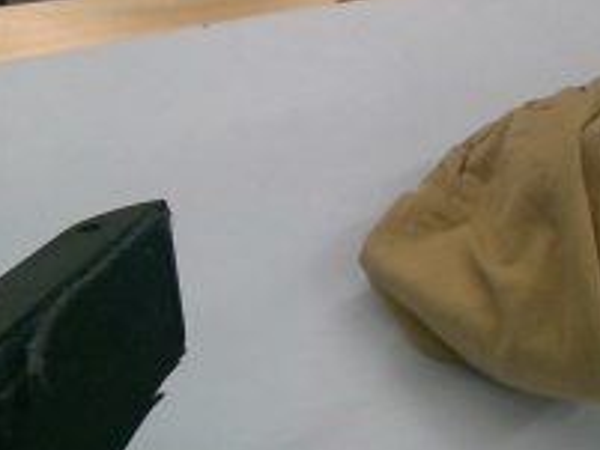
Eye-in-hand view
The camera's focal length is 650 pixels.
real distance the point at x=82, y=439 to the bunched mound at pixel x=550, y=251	180 millimeters
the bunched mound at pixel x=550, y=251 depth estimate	217 millimeters
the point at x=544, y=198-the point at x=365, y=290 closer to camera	the point at x=544, y=198
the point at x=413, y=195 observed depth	287 millimeters
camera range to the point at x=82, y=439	76 millimeters
